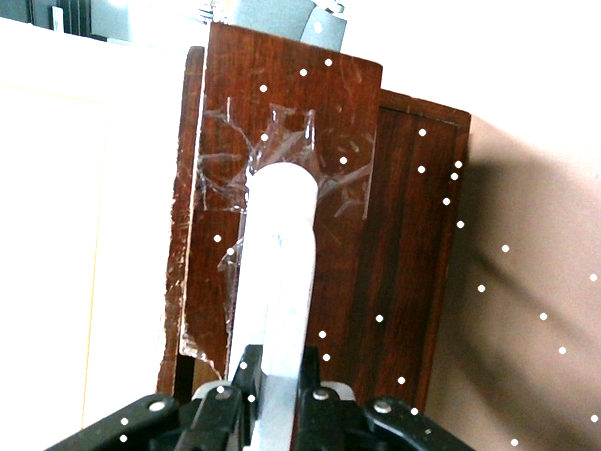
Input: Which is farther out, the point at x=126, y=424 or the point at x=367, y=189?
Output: My answer is the point at x=367, y=189.
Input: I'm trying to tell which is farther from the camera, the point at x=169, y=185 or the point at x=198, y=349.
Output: Farther: the point at x=169, y=185
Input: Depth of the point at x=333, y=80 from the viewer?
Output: Roughly 0.158 m.
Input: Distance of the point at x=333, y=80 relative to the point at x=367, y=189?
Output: 0.050 m or so.
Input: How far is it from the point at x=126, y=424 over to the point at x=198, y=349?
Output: ~0.062 m
